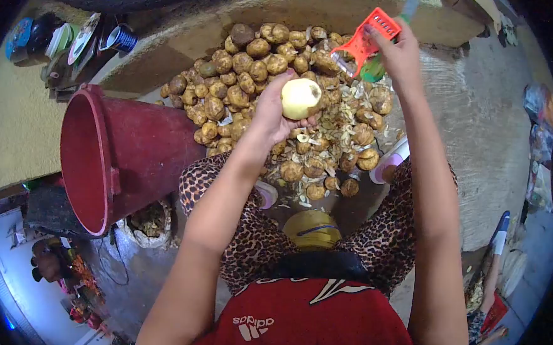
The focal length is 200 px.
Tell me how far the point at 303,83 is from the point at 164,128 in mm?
470

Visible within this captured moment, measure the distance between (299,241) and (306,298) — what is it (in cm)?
28.2

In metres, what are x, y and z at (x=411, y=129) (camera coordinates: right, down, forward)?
(0.186, -0.059, 0.215)

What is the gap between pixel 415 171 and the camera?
22.9 cm

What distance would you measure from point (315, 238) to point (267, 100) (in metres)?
0.395

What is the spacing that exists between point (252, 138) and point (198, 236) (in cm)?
17.0

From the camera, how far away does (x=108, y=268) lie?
3.681 feet

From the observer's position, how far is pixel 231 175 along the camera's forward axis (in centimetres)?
27.9

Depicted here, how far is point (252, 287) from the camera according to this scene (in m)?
0.246

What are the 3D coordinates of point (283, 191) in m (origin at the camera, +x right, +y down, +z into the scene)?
(0.027, 0.075, 0.778)

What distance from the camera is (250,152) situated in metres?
0.277

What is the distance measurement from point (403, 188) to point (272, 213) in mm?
578

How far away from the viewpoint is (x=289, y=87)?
0.258 metres

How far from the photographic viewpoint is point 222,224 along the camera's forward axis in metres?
0.294

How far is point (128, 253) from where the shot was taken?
3.349 ft

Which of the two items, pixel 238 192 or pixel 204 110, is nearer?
pixel 238 192

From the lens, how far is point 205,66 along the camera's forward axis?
580 millimetres

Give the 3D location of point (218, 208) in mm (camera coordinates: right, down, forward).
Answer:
(-88, 55, 283)

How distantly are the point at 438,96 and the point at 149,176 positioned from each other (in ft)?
3.476
